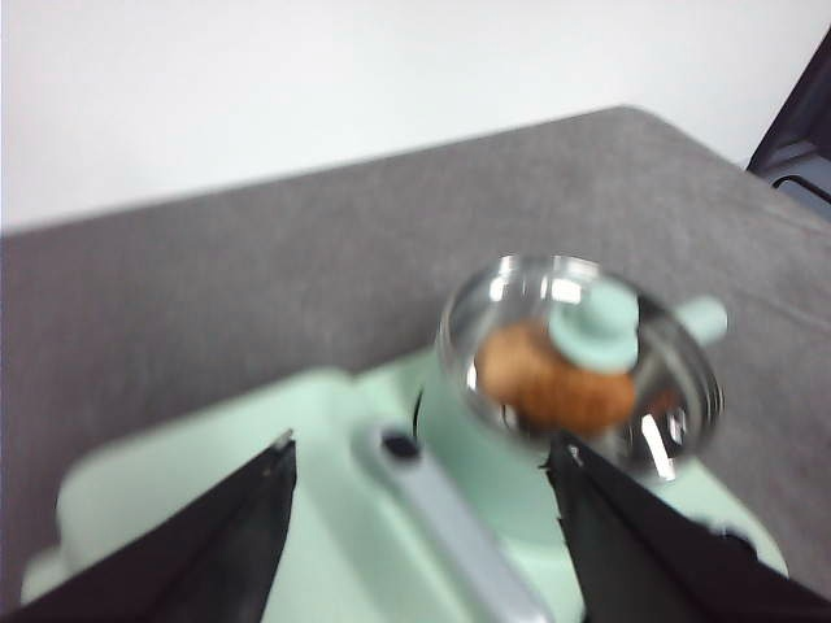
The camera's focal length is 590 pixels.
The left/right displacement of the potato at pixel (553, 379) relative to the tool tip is 7.1 cm right.
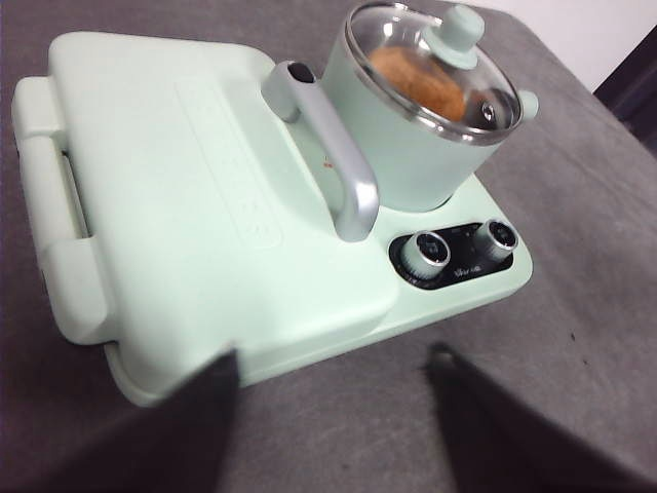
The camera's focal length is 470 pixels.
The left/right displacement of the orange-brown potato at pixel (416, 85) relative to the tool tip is 6.2 cm right.
